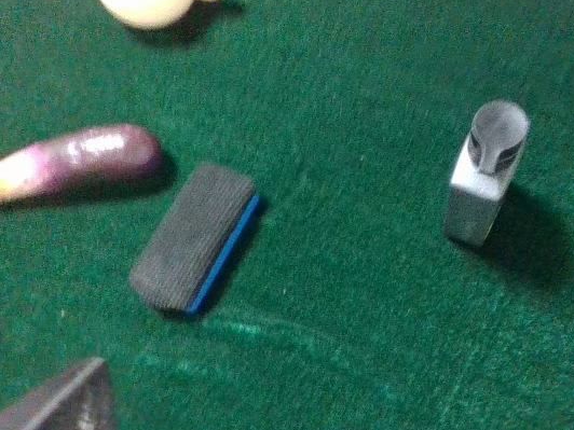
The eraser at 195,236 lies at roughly 20 in from the camera.
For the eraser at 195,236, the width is 2 in.
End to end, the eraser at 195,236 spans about 5 in.
